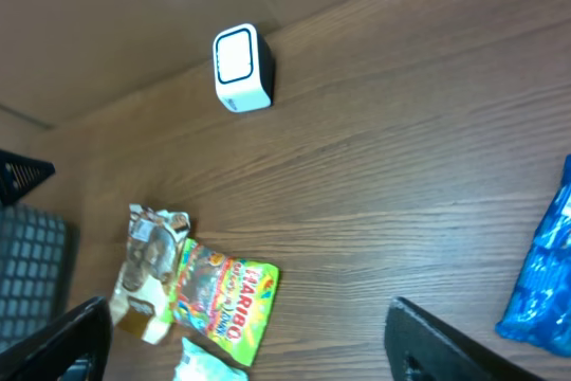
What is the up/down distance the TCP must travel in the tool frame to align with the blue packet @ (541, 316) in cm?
down by 17.0 cm
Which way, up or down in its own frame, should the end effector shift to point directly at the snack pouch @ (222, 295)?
down
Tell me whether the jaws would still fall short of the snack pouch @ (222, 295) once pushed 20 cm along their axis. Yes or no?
yes
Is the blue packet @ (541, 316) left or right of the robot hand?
right
